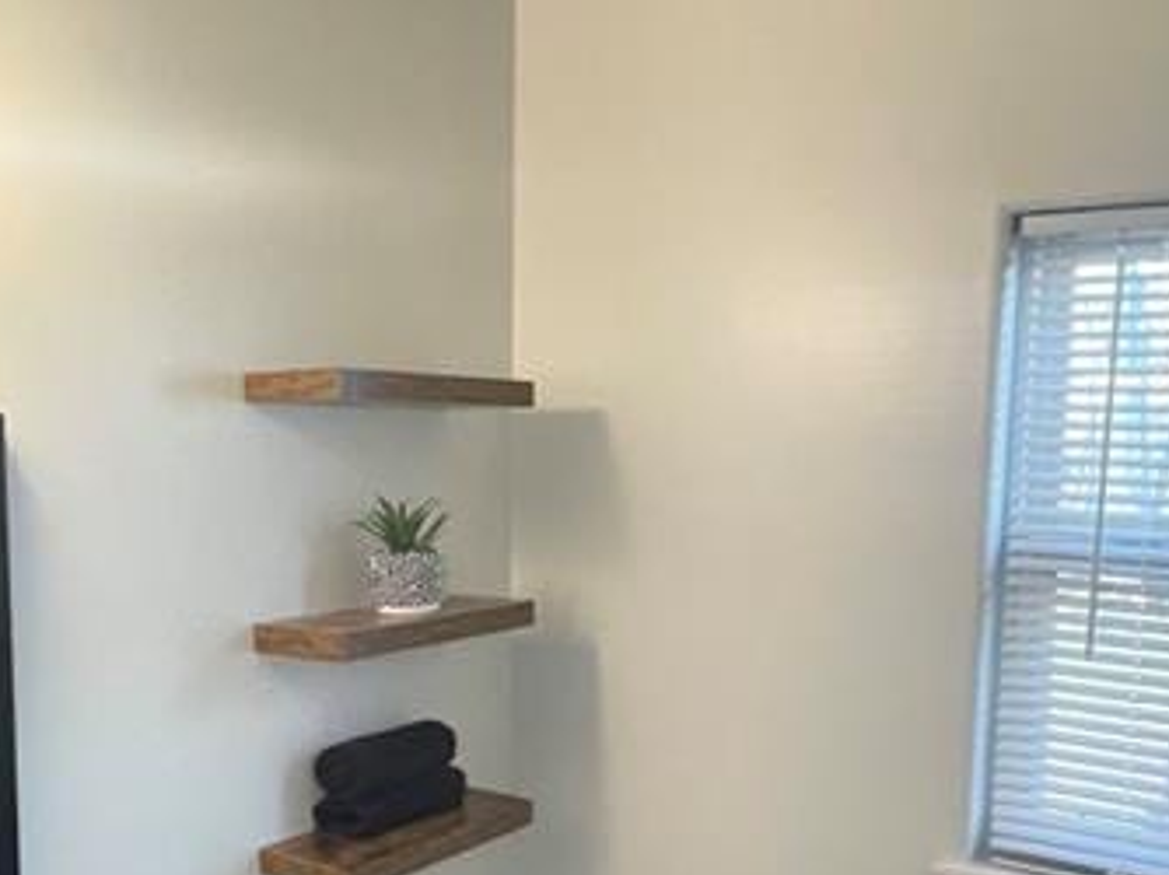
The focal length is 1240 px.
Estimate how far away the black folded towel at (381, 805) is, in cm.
170.4
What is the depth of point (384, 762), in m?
1.710
